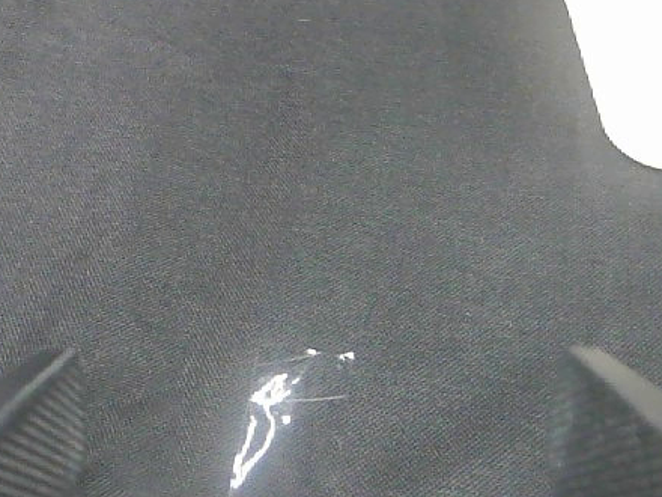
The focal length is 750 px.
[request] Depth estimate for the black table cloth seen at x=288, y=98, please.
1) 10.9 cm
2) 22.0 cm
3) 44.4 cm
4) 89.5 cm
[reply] 3)
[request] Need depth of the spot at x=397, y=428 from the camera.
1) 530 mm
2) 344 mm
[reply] 2)
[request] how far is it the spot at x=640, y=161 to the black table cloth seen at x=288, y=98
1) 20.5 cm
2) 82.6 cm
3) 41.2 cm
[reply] 1)
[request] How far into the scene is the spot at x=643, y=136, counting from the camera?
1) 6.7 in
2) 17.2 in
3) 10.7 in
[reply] 2)
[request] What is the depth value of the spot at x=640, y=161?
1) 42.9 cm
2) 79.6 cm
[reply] 1)
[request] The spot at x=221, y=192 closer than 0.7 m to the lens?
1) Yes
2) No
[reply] 1)
